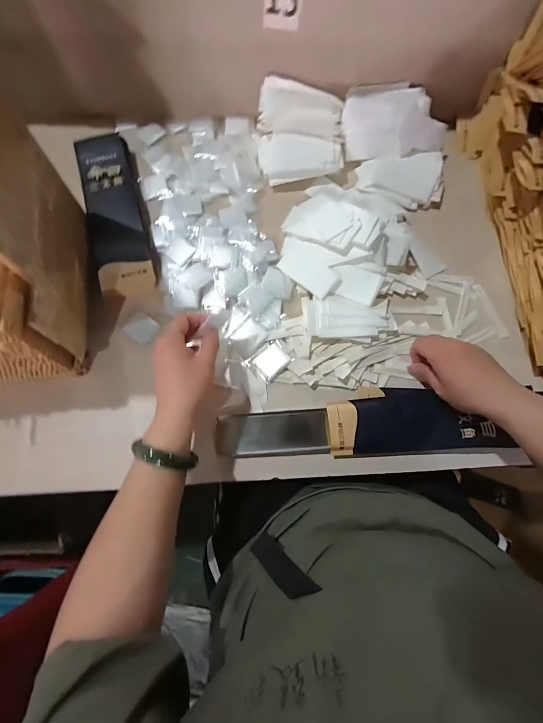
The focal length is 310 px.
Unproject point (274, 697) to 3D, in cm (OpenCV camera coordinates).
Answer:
(0.2, 20.6, 18.9)

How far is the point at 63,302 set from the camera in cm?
36.5

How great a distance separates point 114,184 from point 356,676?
0.63 metres

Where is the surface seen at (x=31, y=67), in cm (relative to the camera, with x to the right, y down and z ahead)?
(-35.9, -44.0, 46.1)

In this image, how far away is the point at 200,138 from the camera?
1.735 ft

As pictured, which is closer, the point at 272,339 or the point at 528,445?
the point at 528,445

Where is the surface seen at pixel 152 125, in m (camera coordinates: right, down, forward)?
(-0.211, -0.420, 0.548)

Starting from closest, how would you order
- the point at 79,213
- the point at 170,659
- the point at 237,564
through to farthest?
the point at 170,659 < the point at 237,564 < the point at 79,213

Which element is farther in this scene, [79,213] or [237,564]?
[79,213]

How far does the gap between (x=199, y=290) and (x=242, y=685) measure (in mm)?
422

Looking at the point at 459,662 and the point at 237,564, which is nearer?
the point at 459,662

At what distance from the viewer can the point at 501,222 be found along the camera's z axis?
48.5 centimetres

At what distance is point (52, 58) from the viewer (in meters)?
0.46

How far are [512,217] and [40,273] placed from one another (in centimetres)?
64.1

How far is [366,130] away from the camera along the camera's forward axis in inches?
18.94

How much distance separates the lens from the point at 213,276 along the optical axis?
0.47 metres

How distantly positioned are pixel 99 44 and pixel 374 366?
62.9 cm

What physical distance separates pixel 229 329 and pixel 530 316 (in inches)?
16.95

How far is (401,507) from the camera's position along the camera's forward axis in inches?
14.44

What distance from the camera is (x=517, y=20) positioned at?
0.42 meters

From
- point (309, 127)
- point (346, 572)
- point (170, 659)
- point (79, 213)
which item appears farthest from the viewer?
point (309, 127)

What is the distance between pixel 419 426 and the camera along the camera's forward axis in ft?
1.37

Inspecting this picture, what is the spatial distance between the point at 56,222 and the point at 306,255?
12.84 inches
